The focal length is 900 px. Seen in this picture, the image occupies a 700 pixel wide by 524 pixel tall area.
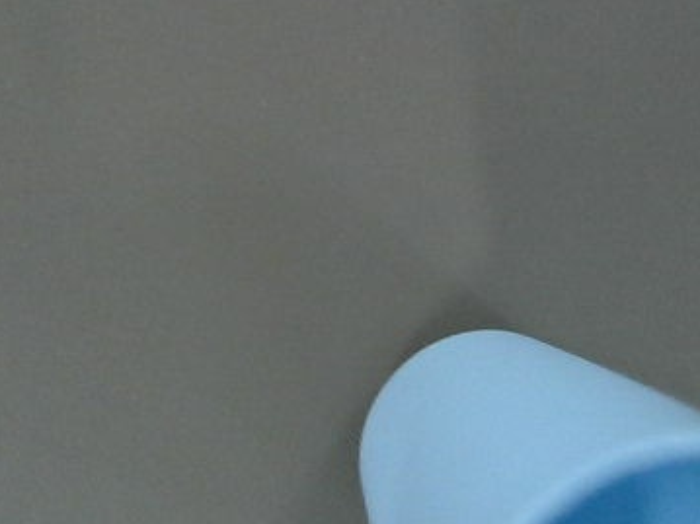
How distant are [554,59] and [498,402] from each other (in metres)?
0.08

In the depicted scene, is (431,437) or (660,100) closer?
(431,437)

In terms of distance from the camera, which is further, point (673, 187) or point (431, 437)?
point (673, 187)

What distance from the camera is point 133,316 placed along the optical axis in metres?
0.20

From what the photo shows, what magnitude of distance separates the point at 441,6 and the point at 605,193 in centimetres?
6.0

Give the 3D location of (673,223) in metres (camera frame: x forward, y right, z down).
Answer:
(0.220, 0.079, -0.010)

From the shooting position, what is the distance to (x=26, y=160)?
0.642ft

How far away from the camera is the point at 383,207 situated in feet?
0.69

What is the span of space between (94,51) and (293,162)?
49 millimetres

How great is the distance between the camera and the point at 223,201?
0.20 meters

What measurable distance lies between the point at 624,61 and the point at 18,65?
137mm

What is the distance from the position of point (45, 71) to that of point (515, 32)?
0.345 ft

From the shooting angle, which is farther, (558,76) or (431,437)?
(558,76)

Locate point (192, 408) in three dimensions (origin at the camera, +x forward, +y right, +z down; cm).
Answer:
(21.0, -3.6, 3.3)

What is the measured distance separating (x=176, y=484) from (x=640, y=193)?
129 millimetres

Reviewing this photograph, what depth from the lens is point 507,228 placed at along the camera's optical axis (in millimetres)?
214

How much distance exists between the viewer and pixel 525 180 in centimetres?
21.3

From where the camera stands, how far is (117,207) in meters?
0.20

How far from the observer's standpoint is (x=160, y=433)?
0.21 m

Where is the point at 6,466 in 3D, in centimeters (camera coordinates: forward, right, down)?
(20.6, -7.6, 4.5)

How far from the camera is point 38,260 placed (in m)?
0.20
